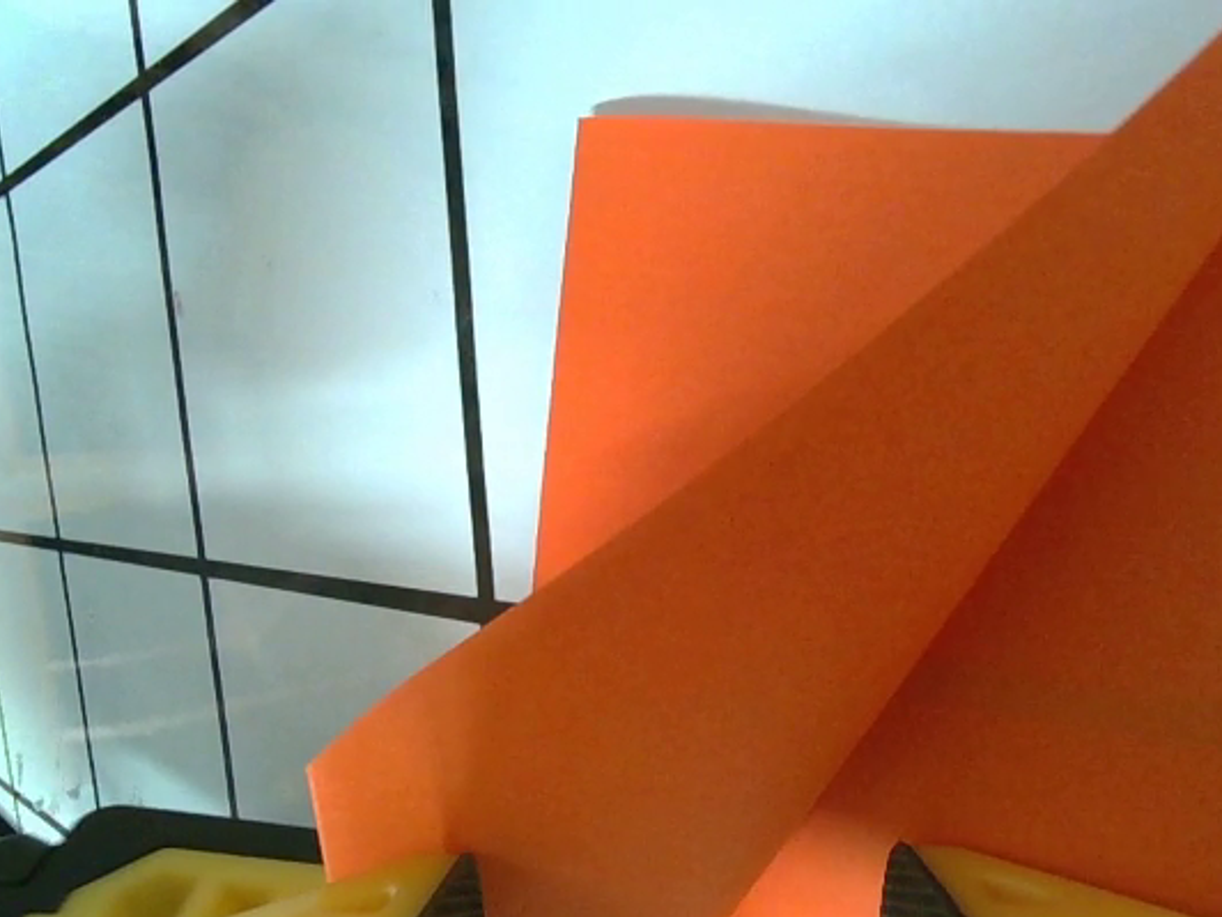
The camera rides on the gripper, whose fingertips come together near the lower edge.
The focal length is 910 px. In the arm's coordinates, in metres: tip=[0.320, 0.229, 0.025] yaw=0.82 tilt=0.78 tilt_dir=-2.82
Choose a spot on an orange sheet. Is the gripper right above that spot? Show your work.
Orange sheet: pixel (786, 518)
Going straight down, the gripper lands at: (685, 896)
Gap right in the image ≈ 0.015 m
Gap up in the image ≈ 0.040 m
Image right, in the arm's axes = (cos(yaw), sin(yaw)) = (cos(0.82), sin(0.82)) = (0.682, 0.731)
Image up, in the arm's axes = (-sin(yaw), cos(yaw)) = (-0.731, 0.682)
Move = gap right · image right + gap up · image up = 0.015 · (0.682, 0.731) + 0.040 · (-0.731, 0.682) = (-0.019, 0.038) m
New position = tip + move = (0.320, 0.229) + (-0.019, 0.038) = (0.301, 0.267) m
Distance to move = √((-0.019)² + 0.038²) = 0.042 m
Lined up (within 0.02 m)? 0.042 ≥ 0.02, so no
